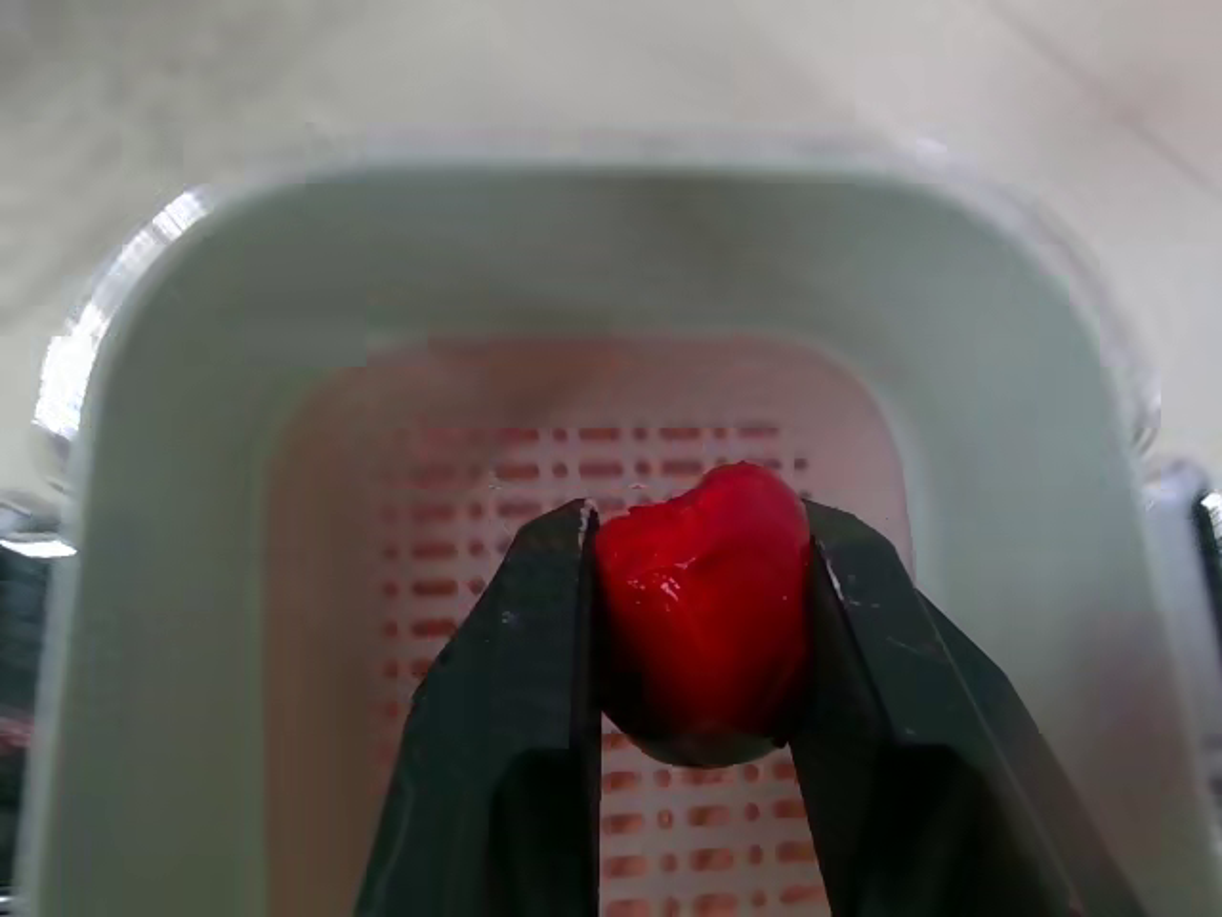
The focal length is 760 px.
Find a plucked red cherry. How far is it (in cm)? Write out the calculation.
Location: (701, 572)
Edge pixels: (703, 478), (703, 765)
Apparent size = 765 - 478 = 287 px
Physical size: about 2.9 cm
Depth = focal length * physical size / apparent size = 760 * 2.9 / 287 = 7.7 cm
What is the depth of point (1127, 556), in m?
0.111
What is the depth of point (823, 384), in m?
0.162
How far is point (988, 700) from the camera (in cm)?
6.0
